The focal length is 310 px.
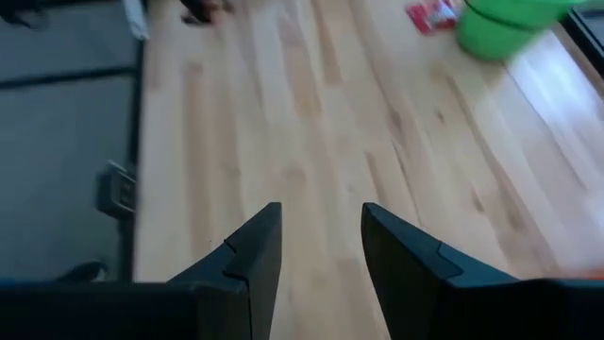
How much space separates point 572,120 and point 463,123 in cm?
16.2

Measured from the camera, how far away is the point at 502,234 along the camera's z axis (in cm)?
38.4

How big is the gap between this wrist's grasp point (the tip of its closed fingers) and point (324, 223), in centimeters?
29.1

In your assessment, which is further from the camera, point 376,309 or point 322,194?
point 322,194

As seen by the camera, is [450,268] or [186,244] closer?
[450,268]

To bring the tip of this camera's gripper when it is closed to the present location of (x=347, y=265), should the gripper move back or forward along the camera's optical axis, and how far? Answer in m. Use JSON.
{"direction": "forward", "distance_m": 0.263}

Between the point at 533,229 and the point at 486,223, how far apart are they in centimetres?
5.8

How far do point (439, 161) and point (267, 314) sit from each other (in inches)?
16.01

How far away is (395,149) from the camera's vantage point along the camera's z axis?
0.438 metres

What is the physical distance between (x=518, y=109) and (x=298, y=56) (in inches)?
13.90

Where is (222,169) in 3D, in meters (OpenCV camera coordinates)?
(-0.110, 0.002, 0.430)

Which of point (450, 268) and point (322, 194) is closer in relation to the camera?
point (450, 268)

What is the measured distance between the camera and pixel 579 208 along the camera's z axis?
0.396 m

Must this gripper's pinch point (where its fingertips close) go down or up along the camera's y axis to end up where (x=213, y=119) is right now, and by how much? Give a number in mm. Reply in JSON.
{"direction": "up", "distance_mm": 92}

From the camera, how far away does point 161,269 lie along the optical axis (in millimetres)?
374

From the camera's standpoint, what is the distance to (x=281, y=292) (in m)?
0.361

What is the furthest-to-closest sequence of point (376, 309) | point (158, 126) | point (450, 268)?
point (158, 126) → point (376, 309) → point (450, 268)

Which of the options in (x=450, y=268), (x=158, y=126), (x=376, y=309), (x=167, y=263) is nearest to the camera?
(x=450, y=268)

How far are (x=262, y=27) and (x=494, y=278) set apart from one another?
56.8 cm

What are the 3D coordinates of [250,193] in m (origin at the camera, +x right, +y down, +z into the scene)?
(-0.068, 0.033, 0.415)

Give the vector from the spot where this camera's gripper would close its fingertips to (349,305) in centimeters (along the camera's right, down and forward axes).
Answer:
(4.6, 14.0, 24.5)

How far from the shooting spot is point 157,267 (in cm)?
37.6

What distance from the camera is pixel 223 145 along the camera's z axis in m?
0.447

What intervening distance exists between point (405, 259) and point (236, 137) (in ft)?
1.317

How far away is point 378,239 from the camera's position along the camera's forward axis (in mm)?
91

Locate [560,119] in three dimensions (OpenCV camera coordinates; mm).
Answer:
(386, -72, 453)

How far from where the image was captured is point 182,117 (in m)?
0.469
